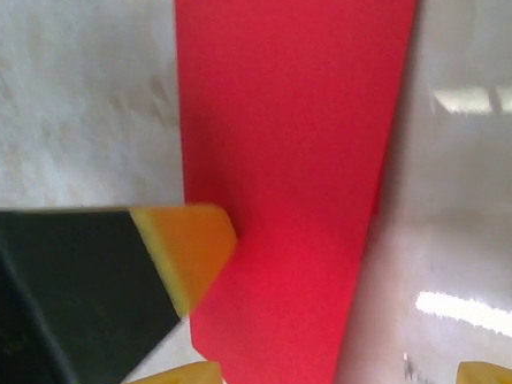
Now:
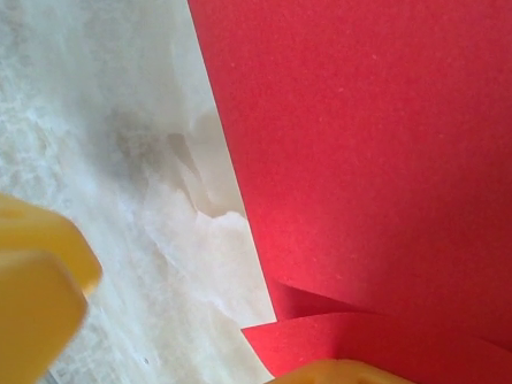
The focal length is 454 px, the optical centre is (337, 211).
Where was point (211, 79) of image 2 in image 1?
[176, 29]
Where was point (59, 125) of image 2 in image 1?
[63, 110]
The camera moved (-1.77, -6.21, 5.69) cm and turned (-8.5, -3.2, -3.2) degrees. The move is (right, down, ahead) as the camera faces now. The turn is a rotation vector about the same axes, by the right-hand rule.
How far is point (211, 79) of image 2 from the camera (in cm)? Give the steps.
Match in image 1: (176, 29)
Lens distortion: small
Without the rotation = (176, 29) rotated by (8.5, 3.2, 3.2) degrees = (206, -59)
Shift in y = -59 - 79 = -138 px
Pixels from centre = -59 - 211 = -270 px
Depth = (focal length × move down - pixels from centre × move ahead) / shift = (454 × (-6.21) - (-270) × 5.69) / (-138) = (-2819.34 - (-1536.3)) / (-138) = -1283.04 / (-138) = 9.3 cm
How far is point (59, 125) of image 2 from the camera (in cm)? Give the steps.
Match in image 1: (63, 110)
Lens distortion: small
Without the rotation = (63, 110) rotated by (8.5, 3.2, 3.2) degrees = (93, 26)
Shift in y = 26 - 125 = -99 px
Pixels from centre = 26 - 211 = -185 px
Depth = (focal length × move down - pixels from centre × move ahead) / shift = (454 × (-6.21) - (-185) × 5.69) / (-99) = (-2819.34 - (-1052.65)) / (-99) = -1766.69 / (-99) = 17.8 cm
